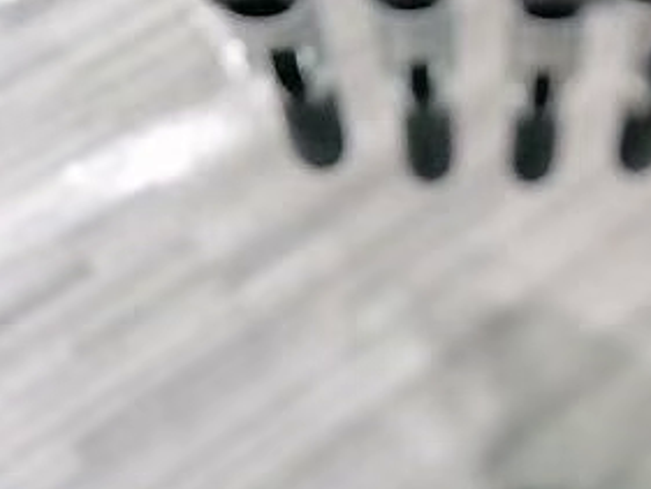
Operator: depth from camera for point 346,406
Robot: approximately 560 millimetres
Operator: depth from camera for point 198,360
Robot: approximately 595 millimetres
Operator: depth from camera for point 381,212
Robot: approximately 614 millimetres
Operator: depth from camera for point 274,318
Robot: approximately 596 millimetres
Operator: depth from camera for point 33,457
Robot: approximately 588 millimetres
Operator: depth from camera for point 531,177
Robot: approximately 186 millimetres
